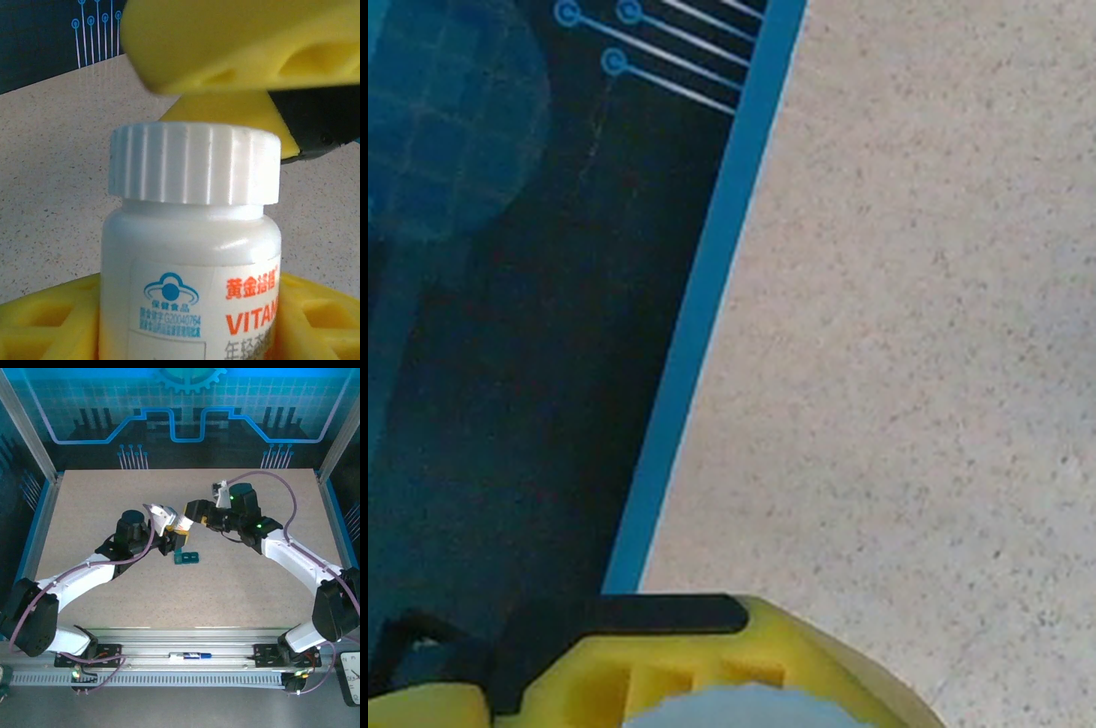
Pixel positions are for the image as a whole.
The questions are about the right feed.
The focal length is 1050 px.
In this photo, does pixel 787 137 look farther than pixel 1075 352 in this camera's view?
Yes

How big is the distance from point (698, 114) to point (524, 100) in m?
0.124

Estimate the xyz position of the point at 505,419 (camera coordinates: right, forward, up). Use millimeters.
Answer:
(-149, 717, -36)

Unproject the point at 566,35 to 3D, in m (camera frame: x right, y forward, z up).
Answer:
(-0.108, 0.702, 0.217)

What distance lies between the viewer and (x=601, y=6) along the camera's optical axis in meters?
0.711

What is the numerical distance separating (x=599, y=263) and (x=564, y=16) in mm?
164

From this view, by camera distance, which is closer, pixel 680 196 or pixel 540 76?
pixel 540 76

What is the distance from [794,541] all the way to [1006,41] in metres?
0.273

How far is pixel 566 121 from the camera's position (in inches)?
27.90

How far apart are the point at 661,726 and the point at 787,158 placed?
585 mm

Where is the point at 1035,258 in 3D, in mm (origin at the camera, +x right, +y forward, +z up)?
(131, 441, 46)

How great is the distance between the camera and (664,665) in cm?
15.3

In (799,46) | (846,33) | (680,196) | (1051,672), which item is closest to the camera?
(1051,672)

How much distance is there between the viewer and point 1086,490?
1.263 feet

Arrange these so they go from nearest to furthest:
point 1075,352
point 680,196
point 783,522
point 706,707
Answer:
point 706,707
point 1075,352
point 783,522
point 680,196

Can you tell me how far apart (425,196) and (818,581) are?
0.352 m

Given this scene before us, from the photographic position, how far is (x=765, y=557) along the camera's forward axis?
569 mm

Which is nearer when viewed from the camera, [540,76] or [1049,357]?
[1049,357]

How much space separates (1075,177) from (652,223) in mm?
373

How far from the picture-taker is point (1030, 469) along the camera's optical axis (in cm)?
41.3

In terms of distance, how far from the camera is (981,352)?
0.456m

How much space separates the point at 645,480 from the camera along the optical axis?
0.738 meters

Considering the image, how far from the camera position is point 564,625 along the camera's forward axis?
0.163 meters
